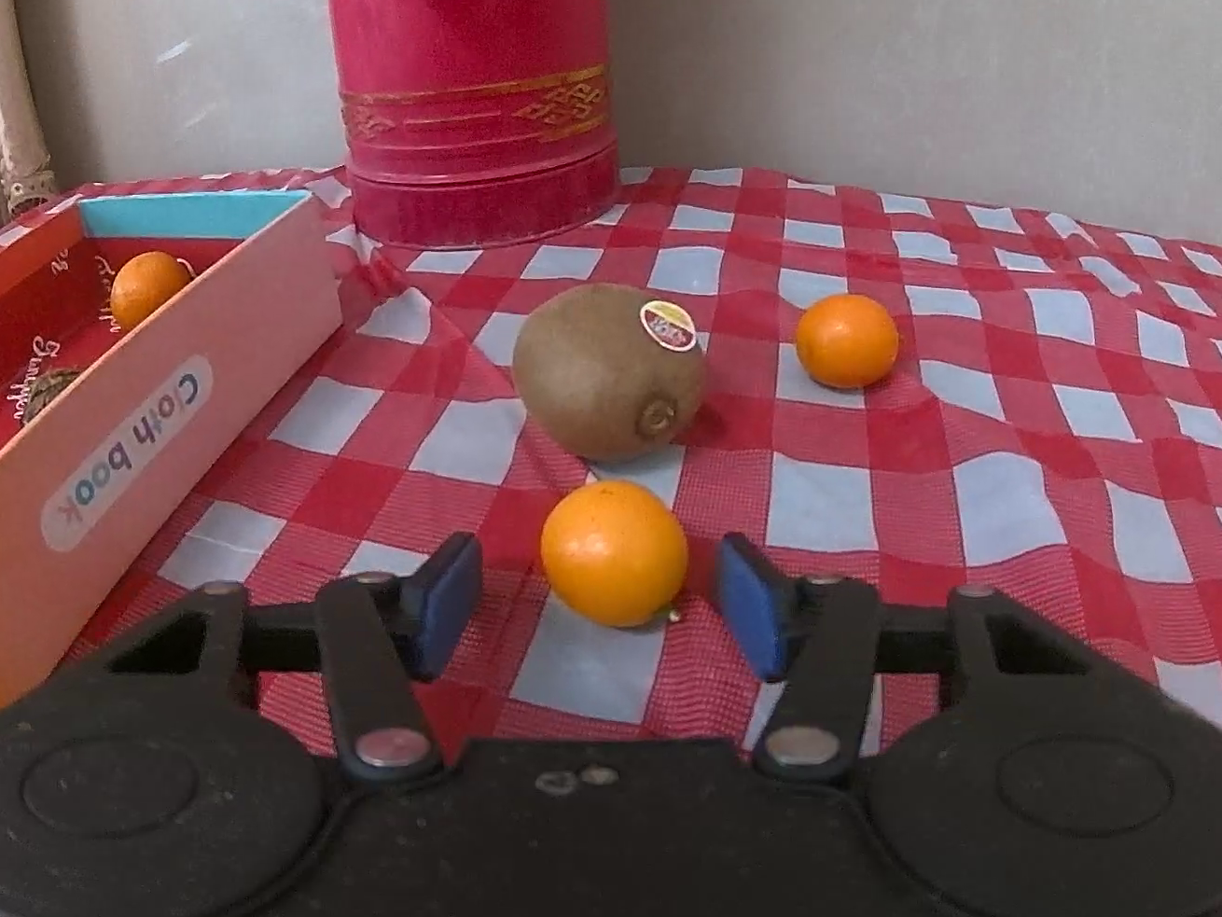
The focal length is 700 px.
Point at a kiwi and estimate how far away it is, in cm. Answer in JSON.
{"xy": [609, 363], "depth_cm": 18.9}
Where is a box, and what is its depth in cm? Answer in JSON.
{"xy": [23, 519], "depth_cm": 12.9}
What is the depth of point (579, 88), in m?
0.321
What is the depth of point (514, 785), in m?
0.054
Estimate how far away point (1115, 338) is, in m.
0.247
